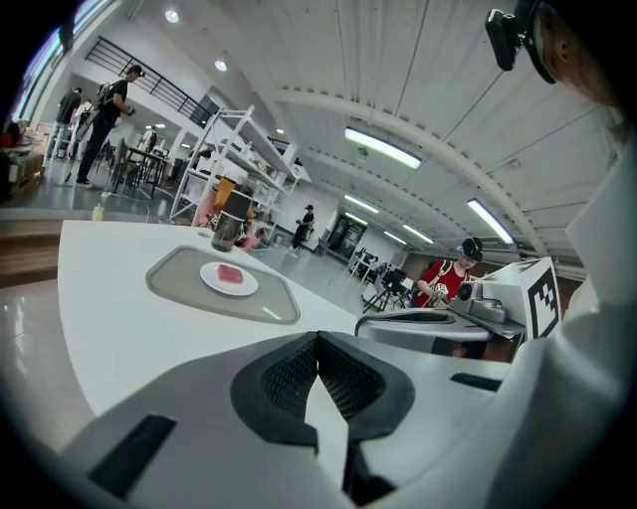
Between the point at column 338, row 215 and the meat @ column 231, row 273, the one lying at greater depth is the point at column 338, row 215.
Out of the point at column 376, row 152 and the point at column 286, row 228, the one further from the camera is the point at column 286, row 228.
The camera sees the point at column 343, row 170 at a depth of 3.53 m.
Seen from the camera, the point at column 351, row 238 lies at a depth of 4.92 m.
From where the picture was taken, the point at column 249, row 325 is about 0.27 m away.
From the lens, the point at column 453, row 202 is about 2.39 m away.
